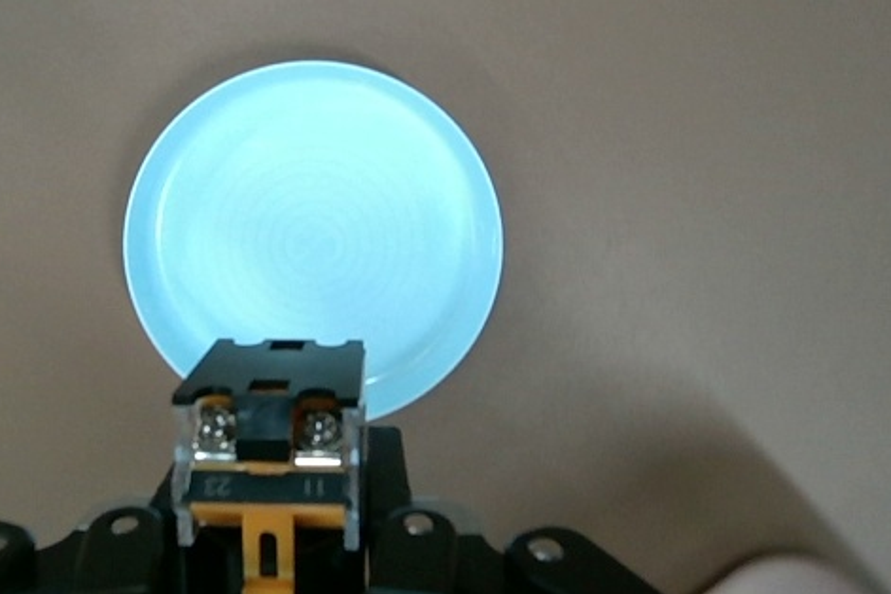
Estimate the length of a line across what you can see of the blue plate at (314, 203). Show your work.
Physical size ≈ 18.4 cm
Opposite edges: (133, 190), (499, 271)
Size in pixels = √((499 - 133)² + (271 - 190)²) = 375 px
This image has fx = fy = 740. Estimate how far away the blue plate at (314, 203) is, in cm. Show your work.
Depth = focal length × physical size / size in pixels = 740 × 18.4 / 375 = 36.3 cm
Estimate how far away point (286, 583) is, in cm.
11.1
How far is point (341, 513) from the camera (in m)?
0.11
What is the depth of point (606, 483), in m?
0.41
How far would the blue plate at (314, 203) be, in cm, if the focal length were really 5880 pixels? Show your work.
Depth = focal length × physical size / size in pixels = 5880 × 18.4 / 375 = 288.5 cm
